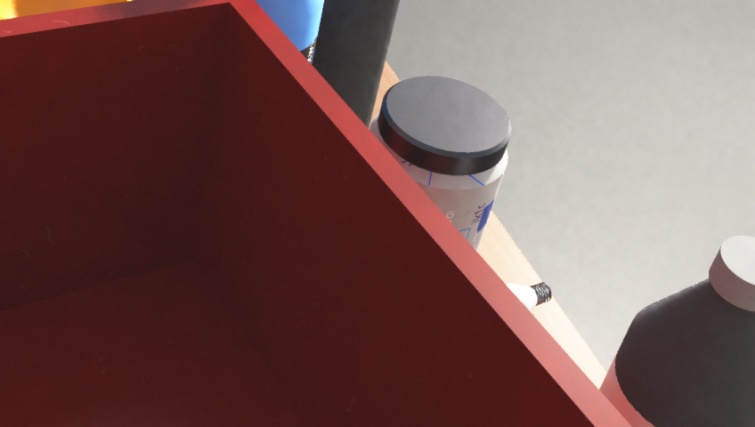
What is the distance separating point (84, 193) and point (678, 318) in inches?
11.43

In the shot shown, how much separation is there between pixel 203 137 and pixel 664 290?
1.51 m

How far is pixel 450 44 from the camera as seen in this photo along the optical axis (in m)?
2.46

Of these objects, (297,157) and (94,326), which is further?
(94,326)

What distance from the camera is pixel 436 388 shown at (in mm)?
497

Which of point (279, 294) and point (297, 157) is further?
point (279, 294)

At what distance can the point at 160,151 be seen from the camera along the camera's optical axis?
0.61m

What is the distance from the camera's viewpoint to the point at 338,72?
29.01 inches

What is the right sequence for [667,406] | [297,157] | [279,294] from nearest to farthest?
[667,406] < [297,157] < [279,294]

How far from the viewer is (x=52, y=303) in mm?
635

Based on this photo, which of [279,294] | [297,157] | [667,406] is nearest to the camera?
[667,406]

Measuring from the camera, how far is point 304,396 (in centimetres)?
60.2

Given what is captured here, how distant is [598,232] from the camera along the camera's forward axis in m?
2.10

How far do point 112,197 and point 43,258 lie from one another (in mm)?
47

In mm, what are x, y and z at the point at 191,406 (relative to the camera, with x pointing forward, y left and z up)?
(602, 91, -95)

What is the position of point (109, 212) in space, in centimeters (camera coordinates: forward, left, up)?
(62.0, 13.5, 0.1)

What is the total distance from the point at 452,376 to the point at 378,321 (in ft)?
0.17

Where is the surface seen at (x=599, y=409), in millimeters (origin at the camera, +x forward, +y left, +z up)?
(424, -77, -68)

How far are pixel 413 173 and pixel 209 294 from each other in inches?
5.35

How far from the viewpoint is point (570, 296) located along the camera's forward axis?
196.0 centimetres

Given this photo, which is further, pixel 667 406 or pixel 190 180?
pixel 190 180

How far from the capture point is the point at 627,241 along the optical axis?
209.5 cm

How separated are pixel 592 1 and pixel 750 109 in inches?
17.28
